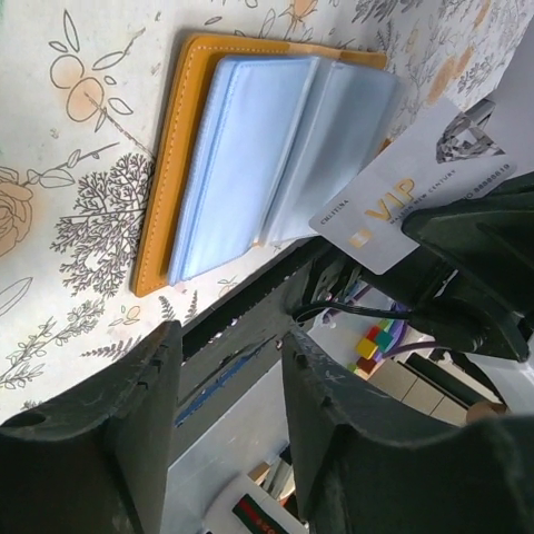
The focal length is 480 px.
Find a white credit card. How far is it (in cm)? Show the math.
Location: (441, 166)
Opposite edges: (350, 256), (480, 129)
Apparent span = sqrt((480 - 350)^2 + (256 - 129)^2) = 182 px
True span: about 8.4 cm
Distance from the camera = focal length * true span / apparent span = 480 * 8.4 / 182 = 22.2 cm
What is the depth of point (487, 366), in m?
0.39
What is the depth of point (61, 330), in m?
0.18
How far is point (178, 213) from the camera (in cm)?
18.8
